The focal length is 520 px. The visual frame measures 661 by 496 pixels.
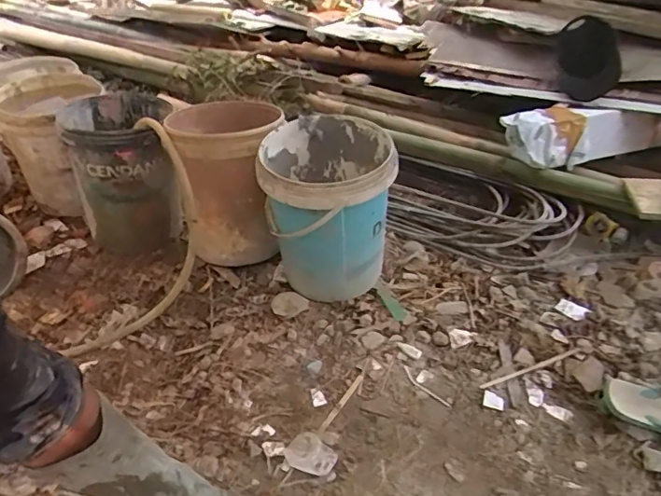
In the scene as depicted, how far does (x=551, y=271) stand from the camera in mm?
1386

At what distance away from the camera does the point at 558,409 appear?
1078mm

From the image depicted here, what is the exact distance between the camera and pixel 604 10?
200.2 cm

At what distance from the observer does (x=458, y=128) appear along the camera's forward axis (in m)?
1.830

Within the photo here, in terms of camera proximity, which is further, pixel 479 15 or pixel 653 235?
pixel 479 15

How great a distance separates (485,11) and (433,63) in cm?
44.8

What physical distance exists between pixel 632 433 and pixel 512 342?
287mm

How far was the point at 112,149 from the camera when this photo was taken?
131.5cm

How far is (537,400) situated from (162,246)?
1060 millimetres

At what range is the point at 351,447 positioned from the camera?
998mm

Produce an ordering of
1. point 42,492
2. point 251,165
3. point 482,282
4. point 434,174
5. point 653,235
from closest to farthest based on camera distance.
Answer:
point 42,492 < point 251,165 < point 482,282 < point 653,235 < point 434,174

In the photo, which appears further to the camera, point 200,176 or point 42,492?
point 200,176

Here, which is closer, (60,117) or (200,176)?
(200,176)

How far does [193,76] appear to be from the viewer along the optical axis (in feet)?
6.989

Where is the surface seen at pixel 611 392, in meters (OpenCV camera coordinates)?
(0.580, 0.299, 1.081)

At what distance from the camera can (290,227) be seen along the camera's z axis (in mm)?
1168

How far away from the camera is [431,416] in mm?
1058

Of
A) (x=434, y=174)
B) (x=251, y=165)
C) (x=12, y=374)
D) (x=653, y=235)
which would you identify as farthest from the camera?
(x=434, y=174)

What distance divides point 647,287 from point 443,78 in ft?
3.110

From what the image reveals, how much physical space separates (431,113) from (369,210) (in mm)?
873

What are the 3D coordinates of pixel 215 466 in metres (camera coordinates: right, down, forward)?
(-0.213, 0.404, 0.967)

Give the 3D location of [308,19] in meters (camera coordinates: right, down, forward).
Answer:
(-0.100, -1.045, 2.392)

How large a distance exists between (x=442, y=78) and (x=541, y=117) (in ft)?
1.327
